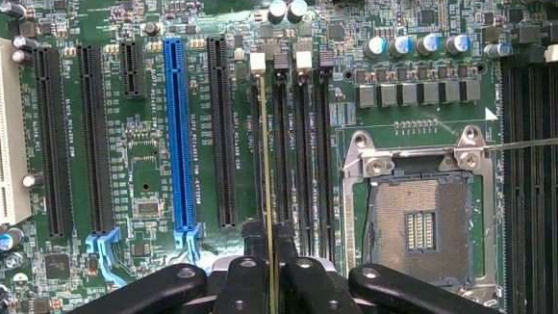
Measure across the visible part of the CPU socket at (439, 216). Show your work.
Physical span ≈ 7.7 cm
Edge pixels: (343, 220), (494, 214)
Span in the image = sqrt((494 - 343)^2 + (220 - 214)^2) = 151 px
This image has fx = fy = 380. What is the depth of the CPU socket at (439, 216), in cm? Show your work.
Depth = focal length * physical span / span in the image = 380 * 7.7 / 151 = 19.4 cm
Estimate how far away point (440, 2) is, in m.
0.186
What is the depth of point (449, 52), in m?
0.186
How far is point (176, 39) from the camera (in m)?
0.175
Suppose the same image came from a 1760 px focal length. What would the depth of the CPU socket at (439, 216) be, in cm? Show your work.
Depth = focal length * physical span / span in the image = 1760 * 7.7 / 151 = 89.7 cm
